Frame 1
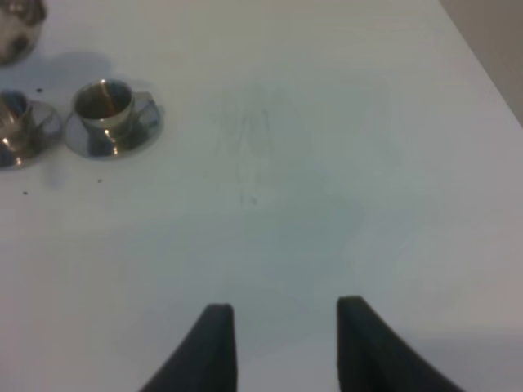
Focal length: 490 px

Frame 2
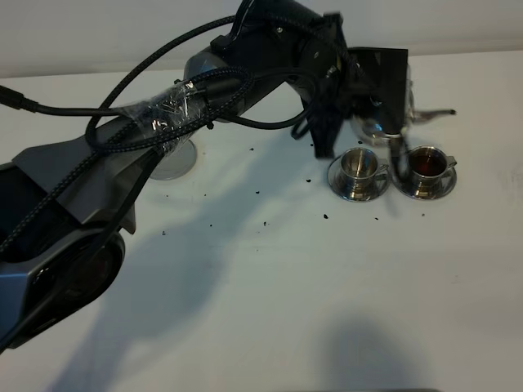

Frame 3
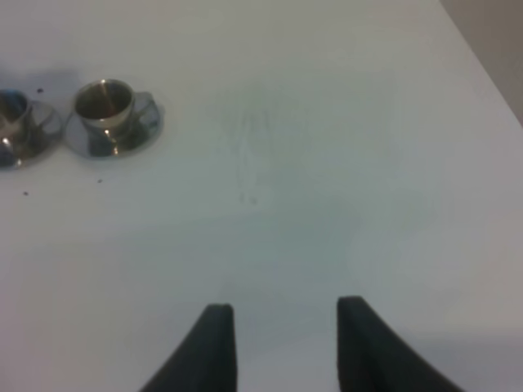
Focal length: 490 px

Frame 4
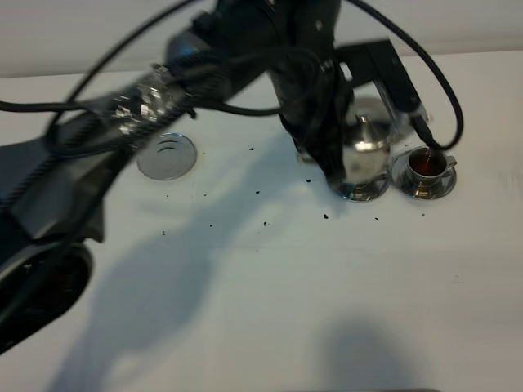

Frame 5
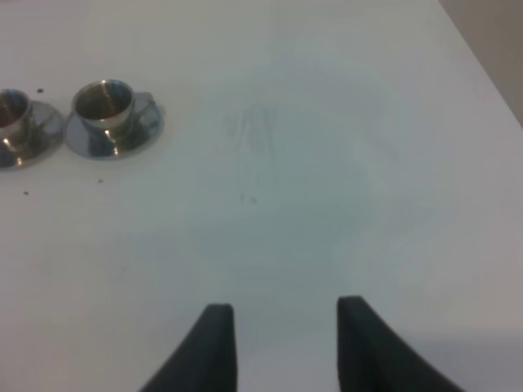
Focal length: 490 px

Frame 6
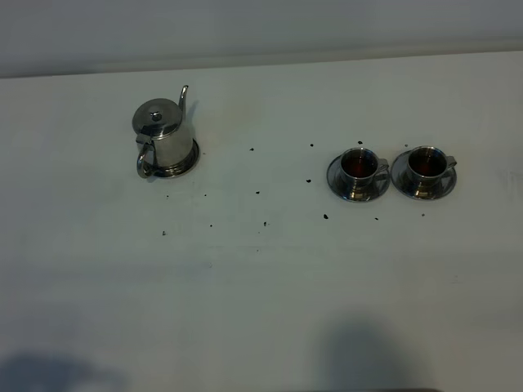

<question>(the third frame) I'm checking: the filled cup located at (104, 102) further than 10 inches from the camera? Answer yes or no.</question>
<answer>yes</answer>
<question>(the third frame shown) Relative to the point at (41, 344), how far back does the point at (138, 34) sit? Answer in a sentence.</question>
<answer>Relative to the point at (41, 344), the point at (138, 34) is further back by 9.5 inches.</answer>
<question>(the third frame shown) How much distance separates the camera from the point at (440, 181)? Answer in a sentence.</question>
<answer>The distance between the camera and the point at (440, 181) comes out to 17.2 inches.</answer>
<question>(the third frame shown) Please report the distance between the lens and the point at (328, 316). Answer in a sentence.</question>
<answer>From where the picture was taken, the point at (328, 316) is about 14.3 inches away.</answer>
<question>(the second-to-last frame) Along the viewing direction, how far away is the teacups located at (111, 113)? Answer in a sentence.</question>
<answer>Relative to the camera, the teacups located at (111, 113) sit at a depth of 19.3 inches.</answer>
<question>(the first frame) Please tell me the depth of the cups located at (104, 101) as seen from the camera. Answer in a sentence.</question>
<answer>Relative to the camera, the cups located at (104, 101) sit at a depth of 19.2 inches.</answer>
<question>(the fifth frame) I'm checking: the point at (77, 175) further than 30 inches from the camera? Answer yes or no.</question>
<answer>no</answer>
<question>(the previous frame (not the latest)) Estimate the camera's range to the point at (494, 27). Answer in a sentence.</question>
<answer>The image puts the point at (494, 27) at a depth of 21.0 inches.</answer>
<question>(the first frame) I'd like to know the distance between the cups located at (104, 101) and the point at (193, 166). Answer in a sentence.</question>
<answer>distance from the cups located at (104, 101) to the point at (193, 166) is roughly 4.5 inches</answer>
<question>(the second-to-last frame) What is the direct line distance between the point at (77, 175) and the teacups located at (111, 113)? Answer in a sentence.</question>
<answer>As the crow flies, the point at (77, 175) to the teacups located at (111, 113) is 2.8 inches.</answer>
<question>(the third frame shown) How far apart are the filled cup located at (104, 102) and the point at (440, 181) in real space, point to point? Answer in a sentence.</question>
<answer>distance from the filled cup located at (104, 102) to the point at (440, 181) is roughly 12.8 inches</answer>
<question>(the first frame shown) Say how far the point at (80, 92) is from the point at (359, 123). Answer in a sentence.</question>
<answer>The distance separating the point at (80, 92) and the point at (359, 123) is roughly 10.7 inches.</answer>
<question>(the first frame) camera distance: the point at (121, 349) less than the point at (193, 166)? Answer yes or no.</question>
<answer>yes</answer>
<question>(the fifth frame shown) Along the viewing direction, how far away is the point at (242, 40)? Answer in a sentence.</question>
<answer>The estimated depth of the point at (242, 40) from the camera is 23.0 inches.</answer>
